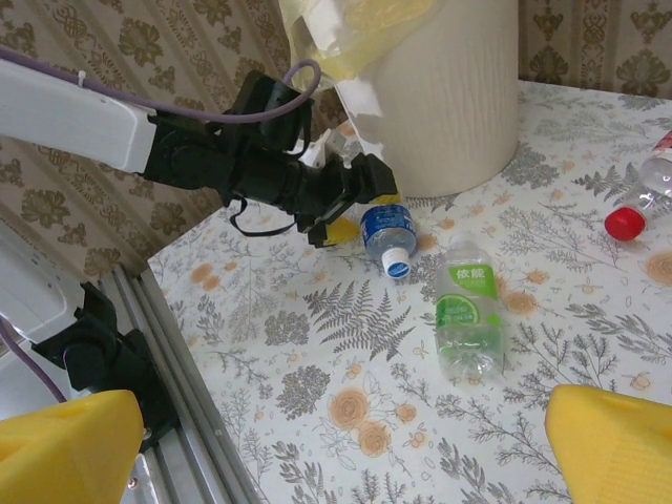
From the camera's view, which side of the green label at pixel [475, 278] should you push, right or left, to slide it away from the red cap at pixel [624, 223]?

right

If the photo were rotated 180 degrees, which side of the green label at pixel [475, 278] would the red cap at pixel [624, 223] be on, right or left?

left

